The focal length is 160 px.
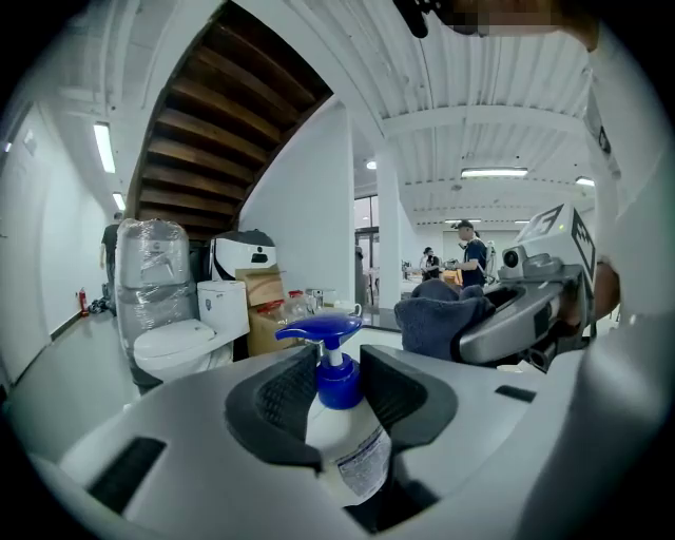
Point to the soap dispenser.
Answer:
[340, 418]

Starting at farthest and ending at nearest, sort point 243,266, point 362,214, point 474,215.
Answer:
point 362,214 → point 474,215 → point 243,266

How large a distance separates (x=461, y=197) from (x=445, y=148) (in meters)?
2.08

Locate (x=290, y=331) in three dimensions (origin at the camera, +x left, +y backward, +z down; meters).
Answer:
(0.028, -0.089, 0.038)

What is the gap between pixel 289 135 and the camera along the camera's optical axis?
4.282 feet

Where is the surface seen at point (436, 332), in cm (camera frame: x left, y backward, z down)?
(-7.4, -10.3, 4.8)

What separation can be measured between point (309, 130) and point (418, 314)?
201.7 cm

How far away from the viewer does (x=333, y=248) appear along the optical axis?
4.108ft

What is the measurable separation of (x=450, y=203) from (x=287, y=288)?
4666mm

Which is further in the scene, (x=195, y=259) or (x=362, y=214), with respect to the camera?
(x=362, y=214)

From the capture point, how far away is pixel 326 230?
4.206 ft

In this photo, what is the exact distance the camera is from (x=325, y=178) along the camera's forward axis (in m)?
1.28

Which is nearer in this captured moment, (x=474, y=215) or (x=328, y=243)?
(x=328, y=243)

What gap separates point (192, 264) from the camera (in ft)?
4.50

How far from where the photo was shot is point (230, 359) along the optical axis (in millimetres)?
872

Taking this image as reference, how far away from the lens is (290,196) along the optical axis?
58.46 inches

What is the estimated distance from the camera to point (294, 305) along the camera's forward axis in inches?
47.28

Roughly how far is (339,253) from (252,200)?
4.898 feet
